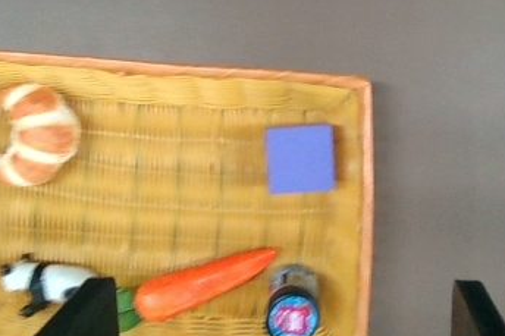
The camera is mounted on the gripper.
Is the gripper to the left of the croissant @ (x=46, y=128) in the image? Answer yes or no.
No.
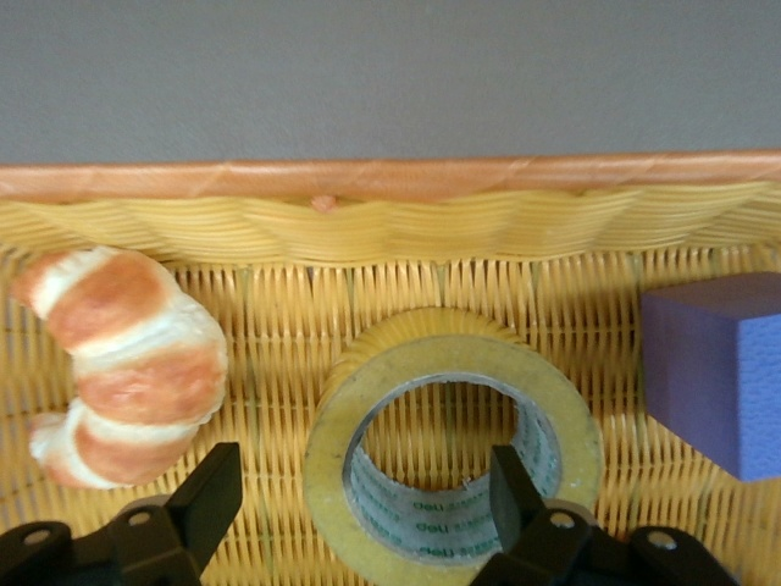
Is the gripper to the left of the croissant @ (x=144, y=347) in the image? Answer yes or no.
No.
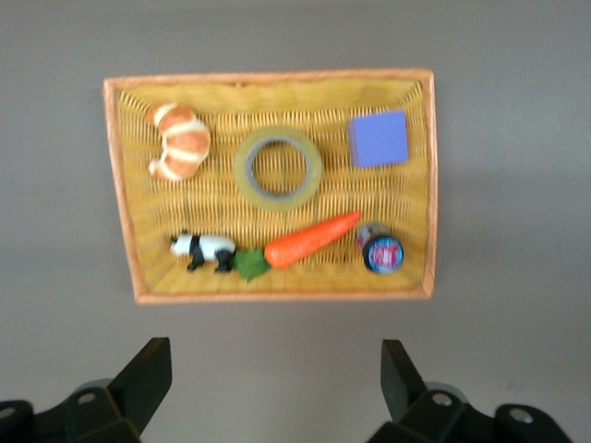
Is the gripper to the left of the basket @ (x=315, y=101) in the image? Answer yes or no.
Yes.
